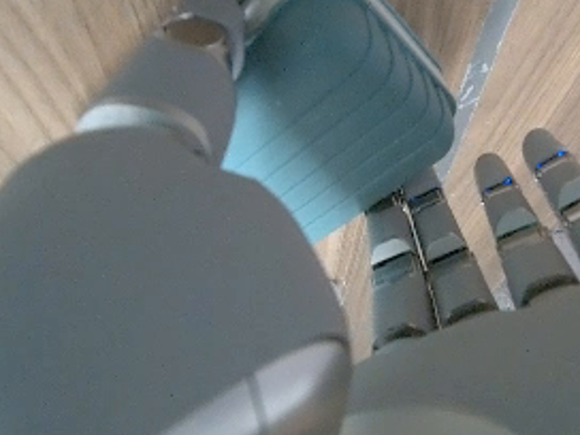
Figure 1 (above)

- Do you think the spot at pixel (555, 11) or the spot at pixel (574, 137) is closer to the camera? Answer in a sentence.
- Of the spot at pixel (555, 11) and the spot at pixel (574, 137), the one in front from the camera's view is the spot at pixel (555, 11).
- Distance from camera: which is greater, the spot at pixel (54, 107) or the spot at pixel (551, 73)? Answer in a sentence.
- Checking the spot at pixel (54, 107) against the spot at pixel (551, 73), the farther from the camera turns out to be the spot at pixel (551, 73).
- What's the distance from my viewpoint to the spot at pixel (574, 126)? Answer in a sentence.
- The spot at pixel (574, 126) has a depth from the camera of 35.0 cm.
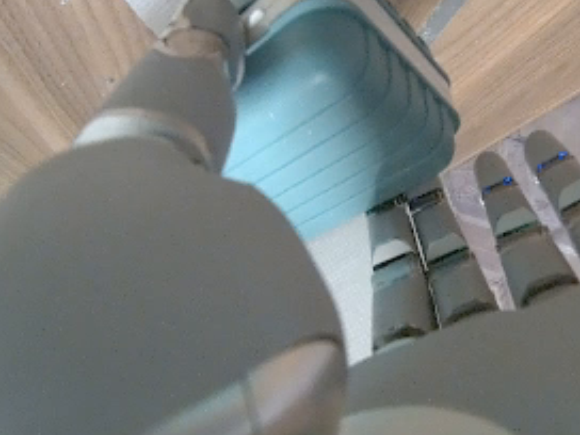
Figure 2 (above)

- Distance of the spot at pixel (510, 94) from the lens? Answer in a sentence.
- The spot at pixel (510, 94) is at a depth of 45.6 cm.
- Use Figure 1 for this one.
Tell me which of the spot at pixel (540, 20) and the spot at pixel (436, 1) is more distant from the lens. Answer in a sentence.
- Checking the spot at pixel (540, 20) against the spot at pixel (436, 1), the farther from the camera turns out to be the spot at pixel (540, 20).
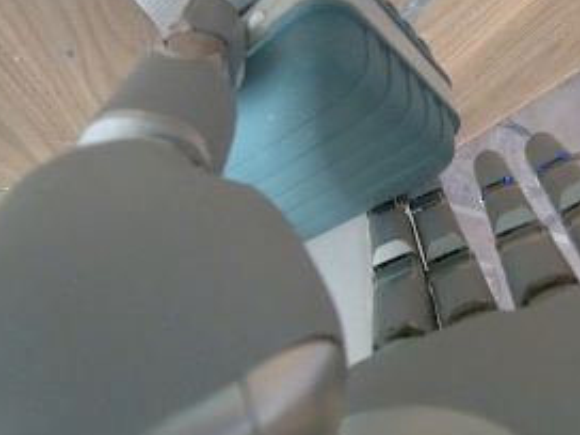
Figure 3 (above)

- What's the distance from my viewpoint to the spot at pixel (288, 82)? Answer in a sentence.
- The range from the camera to the spot at pixel (288, 82) is 11.5 cm.
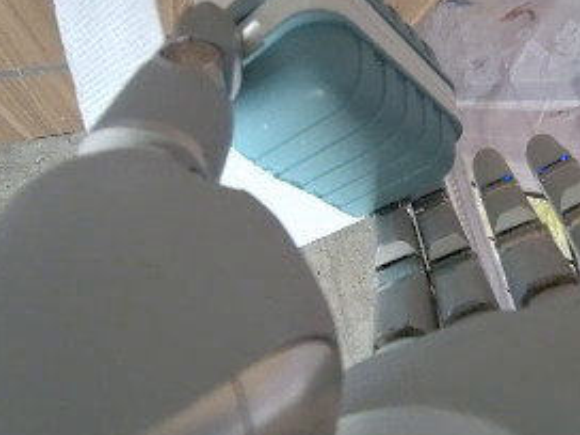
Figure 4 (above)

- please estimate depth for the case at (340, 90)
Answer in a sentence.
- The camera's distance to the case at (340, 90) comes out to 11.5 cm.
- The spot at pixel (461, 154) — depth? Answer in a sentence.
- Seen from the camera, the spot at pixel (461, 154) lies at a depth of 62.8 cm.
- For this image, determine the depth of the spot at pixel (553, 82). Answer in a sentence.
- The depth at the spot at pixel (553, 82) is 42.9 cm.
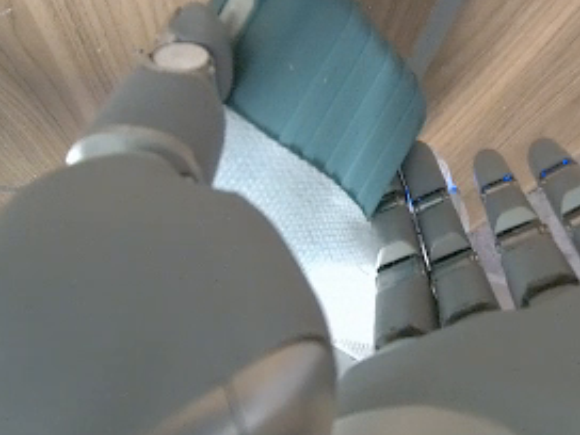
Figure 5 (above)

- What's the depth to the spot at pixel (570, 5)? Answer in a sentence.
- The estimated depth of the spot at pixel (570, 5) from the camera is 29.2 cm.
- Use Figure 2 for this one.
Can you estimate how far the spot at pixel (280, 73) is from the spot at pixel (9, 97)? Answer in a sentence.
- Taking depth into account, the spot at pixel (9, 97) and the spot at pixel (280, 73) are 29.3 cm apart.
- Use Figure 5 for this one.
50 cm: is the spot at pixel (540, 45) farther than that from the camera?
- No.
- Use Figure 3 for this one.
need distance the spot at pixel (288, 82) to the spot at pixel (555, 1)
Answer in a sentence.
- The 3D distance between the spot at pixel (288, 82) and the spot at pixel (555, 1) comes to 29.7 cm.
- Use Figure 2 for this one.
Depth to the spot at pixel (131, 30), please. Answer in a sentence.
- The estimated depth of the spot at pixel (131, 30) from the camera is 28.7 cm.
